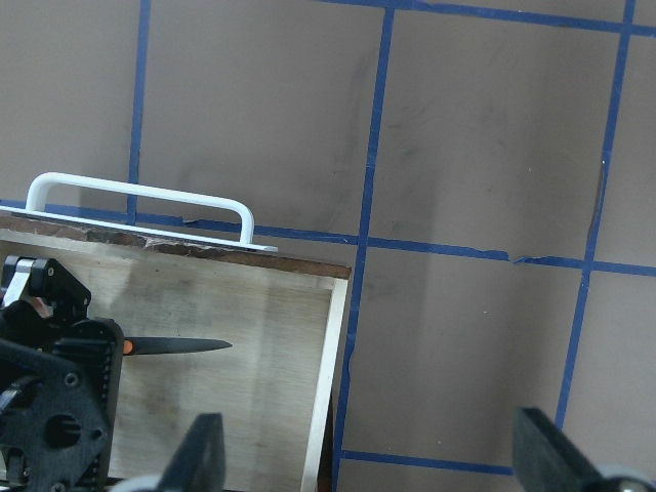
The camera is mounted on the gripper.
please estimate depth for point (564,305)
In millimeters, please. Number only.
504
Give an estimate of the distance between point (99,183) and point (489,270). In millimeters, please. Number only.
376
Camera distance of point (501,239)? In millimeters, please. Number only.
496
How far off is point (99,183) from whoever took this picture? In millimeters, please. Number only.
351
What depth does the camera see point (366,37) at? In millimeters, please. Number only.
474
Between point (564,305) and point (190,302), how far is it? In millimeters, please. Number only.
382
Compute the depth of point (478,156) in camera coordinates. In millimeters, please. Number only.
486
